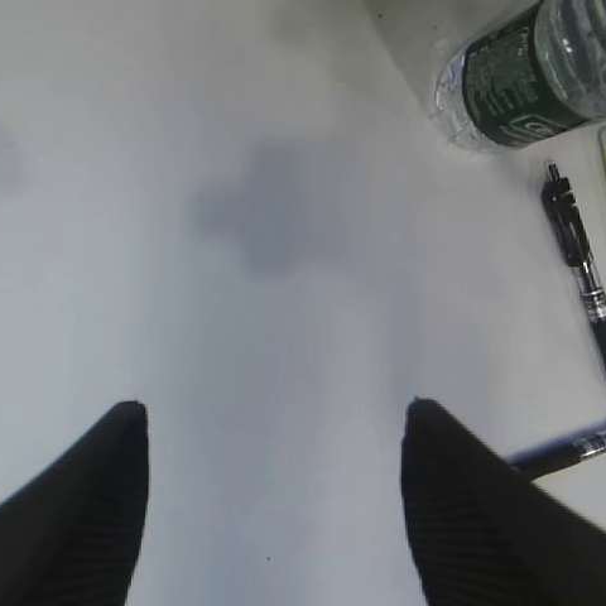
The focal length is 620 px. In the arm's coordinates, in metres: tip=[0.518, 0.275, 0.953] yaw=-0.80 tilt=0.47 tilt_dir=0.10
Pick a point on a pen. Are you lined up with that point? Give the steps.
Pen: pixel (558, 198)
Where the gripper would land: (159, 348)
Error right in the image: about 0.215 m
Error up in the image: about 0.077 m
Image right, in the arm's axes = (cos(yaw), sin(yaw)) = (cos(-0.80), sin(-0.80)) = (0.697, -0.717)
Image up, in the arm's axes = (-sin(yaw), cos(yaw)) = (0.717, 0.697)
Move = error right * image right + error up * image up = 0.215 * (0.697, -0.717) + 0.077 * (0.717, 0.697) = (0.205, -0.100) m
New position = tip + move = (0.518, 0.275) + (0.205, -0.100) = (0.723, 0.175) m
Distance to move = sqrt(0.205^2 + (-0.100)^2) = 0.228 m
Lined up (within 0.02 m)? 0.228 >= 0.02, so no
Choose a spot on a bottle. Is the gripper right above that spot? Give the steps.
Bottle: pixel (572, 63)
Where the gripper would land: (159, 348)
Error right in the image: about 0.144 m
Error up in the image: about 0.115 m
Image right, in the arm's axes = (cos(yaw), sin(yaw)) = (cos(-0.80), sin(-0.80)) = (0.697, -0.717)
Image up, in the arm's axes = (-sin(yaw), cos(yaw)) = (0.717, 0.697)
Move = error right * image right + error up * image up = 0.144 * (0.697, -0.717) + 0.115 * (0.717, 0.697) = (0.183, -0.023) m
New position = tip + move = (0.518, 0.275) + (0.183, -0.023) = (0.701, 0.252) m
Distance to move = sqrt(0.183^2 + (-0.023)^2) = 0.184 m
Lined up (within 0.02 m)? 0.184 >= 0.02, so no
